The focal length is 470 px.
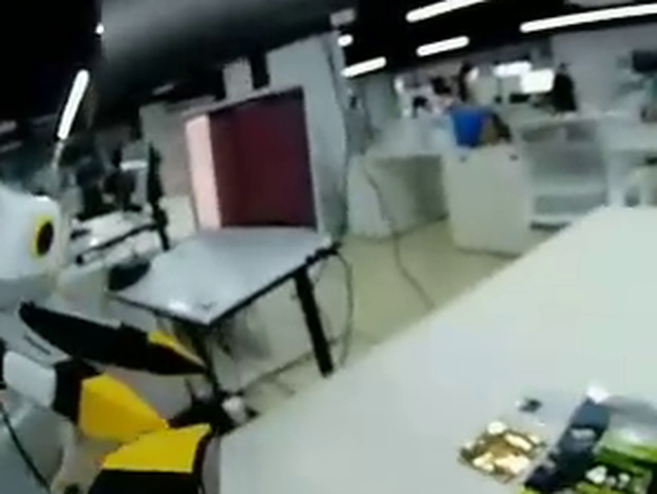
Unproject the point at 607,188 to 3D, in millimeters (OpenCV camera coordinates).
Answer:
(1159, -246, 1699)

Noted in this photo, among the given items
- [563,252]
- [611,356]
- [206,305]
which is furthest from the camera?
[563,252]

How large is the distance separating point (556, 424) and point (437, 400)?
13.7cm

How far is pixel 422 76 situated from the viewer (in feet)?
16.636

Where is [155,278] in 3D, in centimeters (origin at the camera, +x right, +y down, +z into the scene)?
(-28.8, 5.3, 73.3)

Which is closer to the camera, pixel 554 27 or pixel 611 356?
pixel 611 356

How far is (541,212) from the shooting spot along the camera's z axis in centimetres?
196.8

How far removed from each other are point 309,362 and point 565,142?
1.512m

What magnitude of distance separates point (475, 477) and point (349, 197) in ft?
11.368

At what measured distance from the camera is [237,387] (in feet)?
6.367

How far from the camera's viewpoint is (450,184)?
2.935m

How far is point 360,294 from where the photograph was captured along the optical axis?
279.7 cm

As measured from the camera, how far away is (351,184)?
369.9 cm

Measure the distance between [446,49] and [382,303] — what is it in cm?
378.1

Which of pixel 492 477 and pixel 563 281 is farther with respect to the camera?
pixel 563 281

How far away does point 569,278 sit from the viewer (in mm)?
684

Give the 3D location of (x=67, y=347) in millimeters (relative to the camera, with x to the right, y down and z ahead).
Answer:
(-178, 65, 272)

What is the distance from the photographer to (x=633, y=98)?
4117mm

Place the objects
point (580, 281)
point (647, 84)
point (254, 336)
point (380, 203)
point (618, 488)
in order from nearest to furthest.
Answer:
point (618, 488)
point (580, 281)
point (254, 336)
point (380, 203)
point (647, 84)

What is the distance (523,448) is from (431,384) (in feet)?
0.520

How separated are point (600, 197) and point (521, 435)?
1697 millimetres

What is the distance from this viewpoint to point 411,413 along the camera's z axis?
0.471m

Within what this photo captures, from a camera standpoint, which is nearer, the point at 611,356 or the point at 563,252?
the point at 611,356
